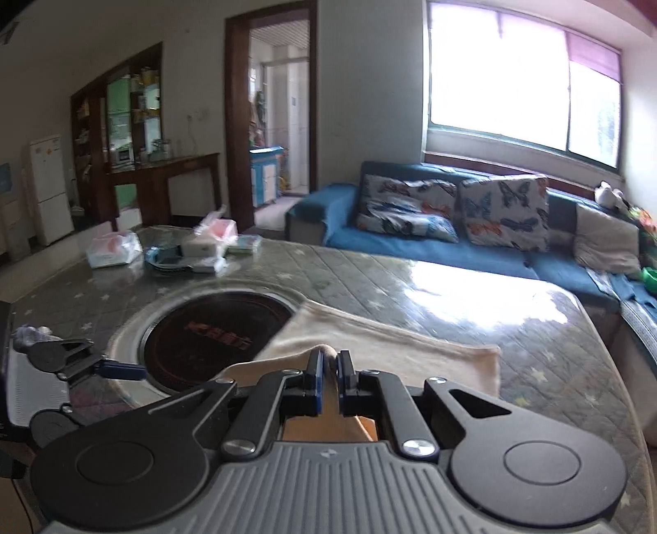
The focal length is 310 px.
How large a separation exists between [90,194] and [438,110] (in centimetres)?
453.1

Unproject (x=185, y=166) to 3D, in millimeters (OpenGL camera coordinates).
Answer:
(-1143, 943, -2119)

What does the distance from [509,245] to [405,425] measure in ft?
6.23

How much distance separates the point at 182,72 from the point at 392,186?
226.7cm

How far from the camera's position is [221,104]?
7.189 ft

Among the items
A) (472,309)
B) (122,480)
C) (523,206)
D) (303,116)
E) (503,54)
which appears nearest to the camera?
(122,480)

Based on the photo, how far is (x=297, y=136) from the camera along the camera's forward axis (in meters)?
4.31

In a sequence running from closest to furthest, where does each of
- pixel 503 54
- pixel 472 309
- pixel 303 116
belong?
pixel 472 309 < pixel 503 54 < pixel 303 116

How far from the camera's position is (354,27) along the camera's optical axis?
1.59 m

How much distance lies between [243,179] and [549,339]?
2694 millimetres

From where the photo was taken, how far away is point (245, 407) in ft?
0.25

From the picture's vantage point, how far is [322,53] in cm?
175.3

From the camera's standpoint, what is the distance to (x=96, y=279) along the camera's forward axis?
0.54 meters

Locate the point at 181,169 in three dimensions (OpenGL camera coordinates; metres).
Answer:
(-1.162, 0.912, -2.087)

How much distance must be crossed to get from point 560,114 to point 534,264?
5.955ft

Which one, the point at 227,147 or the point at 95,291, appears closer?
the point at 95,291

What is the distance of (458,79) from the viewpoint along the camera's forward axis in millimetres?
2099

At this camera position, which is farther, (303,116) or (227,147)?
(303,116)

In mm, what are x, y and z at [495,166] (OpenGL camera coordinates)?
(1304, 919, -1991)

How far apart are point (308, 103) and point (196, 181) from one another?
49.29 inches

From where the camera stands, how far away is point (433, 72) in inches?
84.49

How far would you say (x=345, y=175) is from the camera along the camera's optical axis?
2.15 meters

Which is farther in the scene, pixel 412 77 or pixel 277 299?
pixel 412 77
